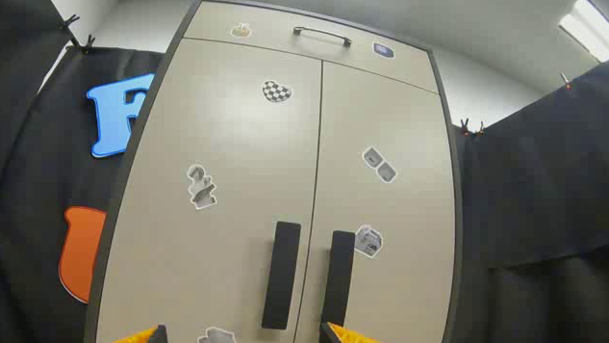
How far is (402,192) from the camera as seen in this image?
0.450 meters

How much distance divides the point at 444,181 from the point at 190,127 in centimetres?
40.9

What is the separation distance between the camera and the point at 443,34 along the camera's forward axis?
6.495 feet

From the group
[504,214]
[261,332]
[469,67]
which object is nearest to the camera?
[261,332]

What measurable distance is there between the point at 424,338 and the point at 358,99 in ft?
1.446

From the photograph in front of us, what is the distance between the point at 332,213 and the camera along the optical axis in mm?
404

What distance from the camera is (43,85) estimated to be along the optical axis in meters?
0.699

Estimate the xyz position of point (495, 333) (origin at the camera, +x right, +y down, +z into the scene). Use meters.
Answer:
(0.746, 0.636, 0.822)

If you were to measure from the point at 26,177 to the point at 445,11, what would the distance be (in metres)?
2.522

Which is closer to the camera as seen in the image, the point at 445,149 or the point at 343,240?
the point at 343,240

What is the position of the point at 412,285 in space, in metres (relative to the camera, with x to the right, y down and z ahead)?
(0.161, 0.179, 0.396)

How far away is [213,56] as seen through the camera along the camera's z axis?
1.506 ft

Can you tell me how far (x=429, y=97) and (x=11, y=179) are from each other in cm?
106.9

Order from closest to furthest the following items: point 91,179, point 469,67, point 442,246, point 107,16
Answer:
point 442,246
point 91,179
point 107,16
point 469,67

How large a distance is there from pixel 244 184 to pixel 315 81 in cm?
23.8

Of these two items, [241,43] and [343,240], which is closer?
[343,240]

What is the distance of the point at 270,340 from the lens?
32.3cm

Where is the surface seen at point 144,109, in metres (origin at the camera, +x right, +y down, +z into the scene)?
(-0.220, -0.104, 0.382)

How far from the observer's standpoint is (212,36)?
0.479 m

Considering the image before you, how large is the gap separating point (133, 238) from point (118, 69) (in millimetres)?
867

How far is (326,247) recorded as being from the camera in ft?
1.260

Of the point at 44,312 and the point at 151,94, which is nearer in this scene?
the point at 151,94

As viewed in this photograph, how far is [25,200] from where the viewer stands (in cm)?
57.6
